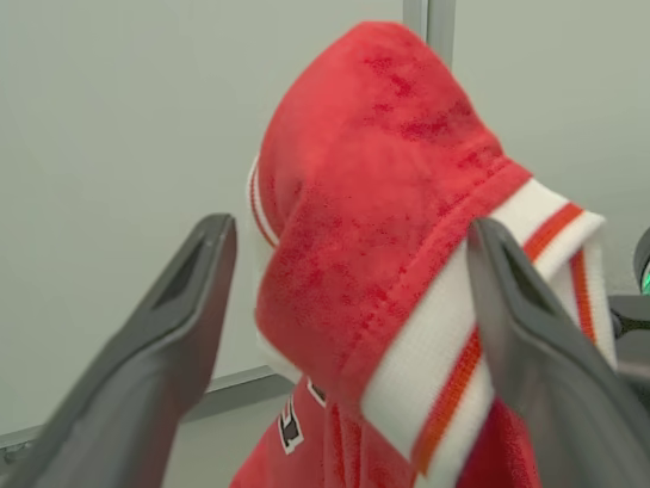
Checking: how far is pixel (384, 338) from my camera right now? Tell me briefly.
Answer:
4.1in, roughly.
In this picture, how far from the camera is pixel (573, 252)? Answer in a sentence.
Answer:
Pixel (573, 252) sits about 4.3in away.
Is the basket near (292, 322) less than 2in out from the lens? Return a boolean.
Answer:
I'd need a view that shows the basket, and this one doesn't.
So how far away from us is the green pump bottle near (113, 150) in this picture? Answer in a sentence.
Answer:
There isn't a green pump bottle in this view.
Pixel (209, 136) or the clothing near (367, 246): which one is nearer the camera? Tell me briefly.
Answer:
The clothing near (367, 246).
